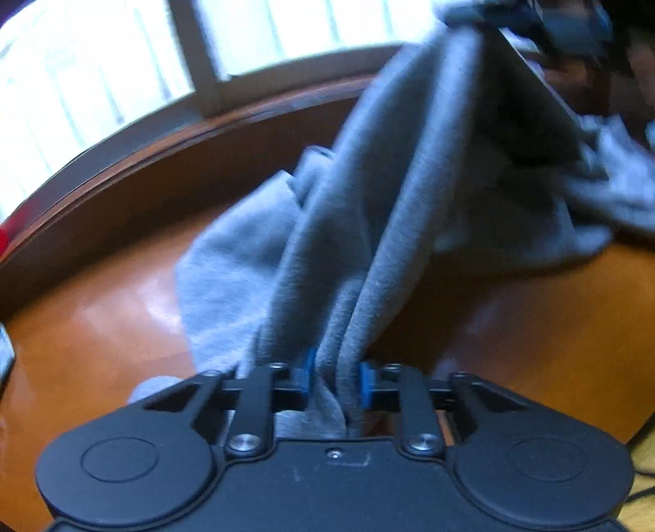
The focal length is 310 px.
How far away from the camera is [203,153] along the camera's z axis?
1.171 feet

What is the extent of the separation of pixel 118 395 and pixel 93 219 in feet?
1.058

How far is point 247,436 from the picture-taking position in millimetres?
61

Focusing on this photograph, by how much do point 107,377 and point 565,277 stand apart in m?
0.400

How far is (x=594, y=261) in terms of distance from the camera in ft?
0.634

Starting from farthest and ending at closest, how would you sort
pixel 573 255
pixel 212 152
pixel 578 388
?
pixel 212 152, pixel 573 255, pixel 578 388

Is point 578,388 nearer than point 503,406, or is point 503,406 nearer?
point 503,406

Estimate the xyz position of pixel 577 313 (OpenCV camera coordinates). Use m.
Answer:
(0.175, 0.025, 0.169)

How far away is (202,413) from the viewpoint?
71 mm

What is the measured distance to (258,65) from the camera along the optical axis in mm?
405

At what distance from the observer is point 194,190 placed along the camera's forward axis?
0.386 meters

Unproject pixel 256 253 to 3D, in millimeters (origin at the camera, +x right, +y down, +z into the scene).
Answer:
(-60, -20, 225)

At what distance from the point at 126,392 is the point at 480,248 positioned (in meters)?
0.307

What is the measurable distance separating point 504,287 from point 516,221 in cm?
6.1

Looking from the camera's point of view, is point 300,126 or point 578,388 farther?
point 300,126

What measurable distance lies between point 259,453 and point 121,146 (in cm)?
58.0

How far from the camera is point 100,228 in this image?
376 millimetres

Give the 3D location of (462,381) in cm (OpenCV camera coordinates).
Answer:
(4.1, 3.3, 8.8)

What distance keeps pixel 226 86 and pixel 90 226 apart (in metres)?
0.314

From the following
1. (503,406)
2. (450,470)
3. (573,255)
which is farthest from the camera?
(573,255)

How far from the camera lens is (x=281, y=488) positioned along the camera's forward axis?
46mm

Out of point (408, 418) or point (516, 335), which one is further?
point (516, 335)

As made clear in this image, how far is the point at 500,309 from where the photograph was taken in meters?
0.187
